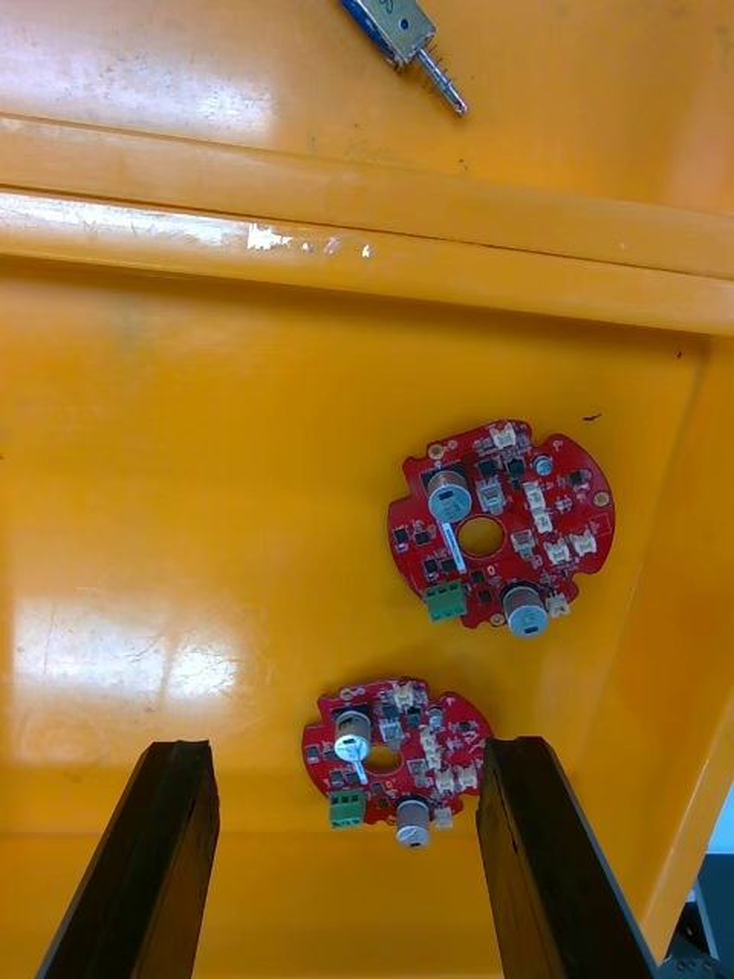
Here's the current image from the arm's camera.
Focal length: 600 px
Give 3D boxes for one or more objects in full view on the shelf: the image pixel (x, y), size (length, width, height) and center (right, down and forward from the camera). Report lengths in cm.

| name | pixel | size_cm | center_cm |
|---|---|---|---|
| red circuit board | [557, 519] | [8.8, 8.8, 1.9] | [5.4, 1.7, 24.8] |
| red circuit board | [401, 712] | [8.6, 8.0, 1.5] | [1.4, 12.5, 28.7] |

